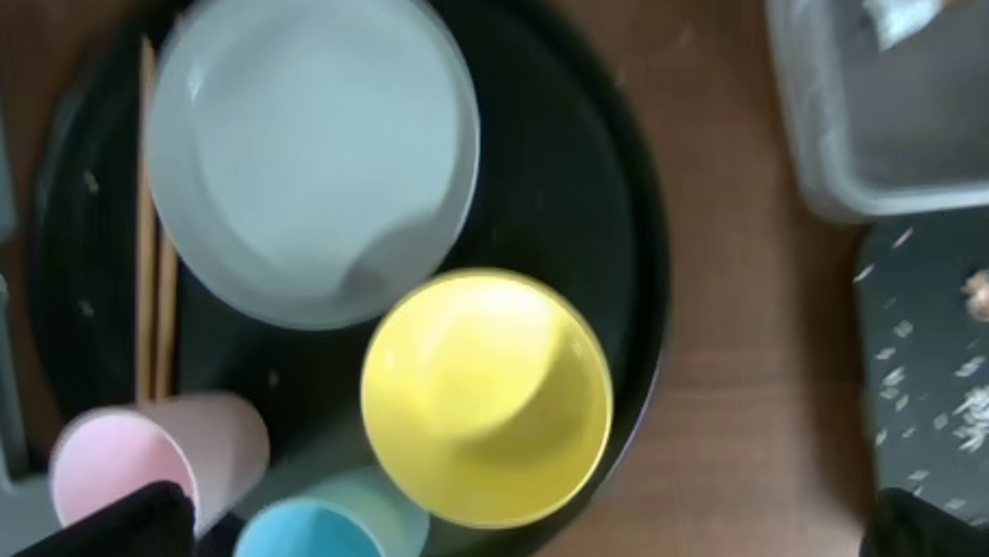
Operator: Going by the picture, should the blue cup be shifted left or right to make it more off-centre?
Robot: left
Operator: Is it false that the blue cup sits left of the photo's centre?
Robot: no
